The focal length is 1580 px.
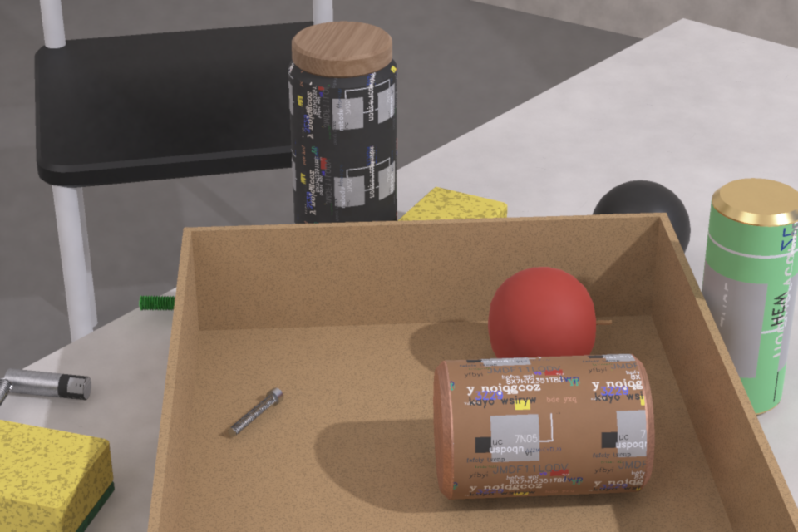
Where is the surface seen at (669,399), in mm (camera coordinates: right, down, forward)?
(160, 79, 936)

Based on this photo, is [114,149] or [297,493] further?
[114,149]

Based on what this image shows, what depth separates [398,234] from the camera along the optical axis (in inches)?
38.50

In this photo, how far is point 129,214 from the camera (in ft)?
9.039

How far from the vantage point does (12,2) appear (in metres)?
3.663

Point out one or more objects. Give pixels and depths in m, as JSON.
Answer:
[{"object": "bolt", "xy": [257, 411], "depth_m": 0.916}, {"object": "jar", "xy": [343, 124], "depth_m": 1.036}]

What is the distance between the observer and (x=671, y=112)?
1300 millimetres

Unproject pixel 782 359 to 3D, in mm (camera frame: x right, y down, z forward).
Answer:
(221, 54, 911)

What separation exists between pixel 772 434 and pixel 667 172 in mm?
339

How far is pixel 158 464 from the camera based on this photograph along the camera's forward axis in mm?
763

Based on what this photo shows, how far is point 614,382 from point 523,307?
0.106 meters

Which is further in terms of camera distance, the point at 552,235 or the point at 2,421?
the point at 552,235

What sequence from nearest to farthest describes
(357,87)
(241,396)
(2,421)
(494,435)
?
(494,435), (2,421), (241,396), (357,87)

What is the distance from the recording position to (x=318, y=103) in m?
1.032

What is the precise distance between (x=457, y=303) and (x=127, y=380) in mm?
212

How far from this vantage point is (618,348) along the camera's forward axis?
98.4 centimetres

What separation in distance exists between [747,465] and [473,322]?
25.8 centimetres

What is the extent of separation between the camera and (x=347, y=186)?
3.475ft
